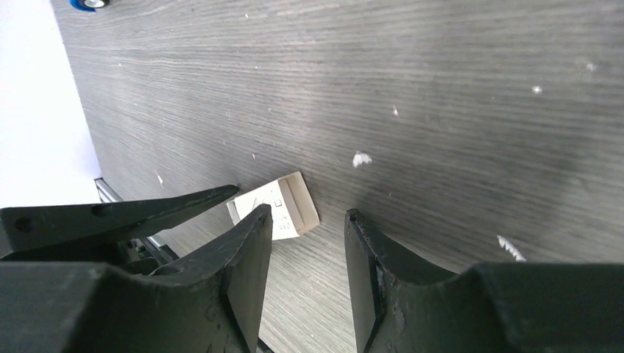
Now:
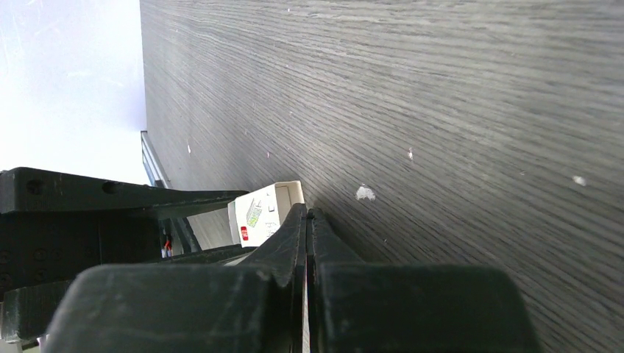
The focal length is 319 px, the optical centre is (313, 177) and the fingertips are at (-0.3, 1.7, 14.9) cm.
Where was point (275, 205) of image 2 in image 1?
[281, 199]
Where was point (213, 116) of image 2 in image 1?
[182, 138]
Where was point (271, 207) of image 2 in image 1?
[278, 202]
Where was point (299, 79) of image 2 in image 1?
[272, 75]
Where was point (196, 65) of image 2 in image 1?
[151, 93]
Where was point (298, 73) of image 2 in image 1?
[269, 71]
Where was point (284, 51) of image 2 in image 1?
[250, 55]
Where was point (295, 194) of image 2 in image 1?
[295, 184]
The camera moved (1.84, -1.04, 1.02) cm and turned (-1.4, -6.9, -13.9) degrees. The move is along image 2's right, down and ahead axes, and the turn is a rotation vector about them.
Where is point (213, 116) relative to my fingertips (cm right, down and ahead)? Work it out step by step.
Match in image 1: (182, 138)
Lens distortion: small
Corrected for the turn = (182, 138) rotated by (1.4, 6.9, 13.9) degrees = (238, 107)
Disparity in x = 238 - 213 = 25 px
Pixels from centre = 238 - 313 = -75 px
Depth = (focal length * move right - pixels from centre * move ahead) / disparity = (319 * 1.84 - (-75) * 1.02) / 25 = (586.96 - (-76.5)) / 25 = 663.46 / 25 = 26.5 cm
Right of the camera = (x - centre x) * depth / focal length = (213 - 313) * 26.5 / 319 = -8.3 cm
Down from the camera = (y - centre y) * depth / focal length = (116 - 177) * 26.5 / 319 = -5.1 cm
Offset = (right, down, depth) - fingertips = (-8.3, -5.1, 26.5) - (-0.3, 1.7, 14.9) = (-8.0, -6.8, 11.6) cm
Would closing now pinch that exact spot? no
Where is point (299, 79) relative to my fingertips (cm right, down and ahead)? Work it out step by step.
Match in image 1: (272, 75)
Lens distortion: small
Corrected for the turn = (272, 75) rotated by (1.4, 6.9, 13.9) degrees = (337, 65)
Disparity in x = 337 - 299 = 38 px
Pixels from centre = 337 - 313 = 24 px
Depth = (focal length * move right - pixels from centre * move ahead) / disparity = (319 * 1.84 - 24 * 1.02) / 38 = (586.96 - 24.48) / 38 = 562.48 / 38 = 14.8 cm
Right of the camera = (x - centre x) * depth / focal length = (299 - 313) * 14.8 / 319 = -0.6 cm
Down from the camera = (y - centre y) * depth / focal length = (79 - 177) * 14.8 / 319 = -4.5 cm
Offset = (right, down, depth) - fingertips = (-0.6, -4.5, 14.8) - (-0.3, 1.7, 14.9) = (-0.3, -6.2, -0.1) cm
Would closing now pinch that exact spot? no
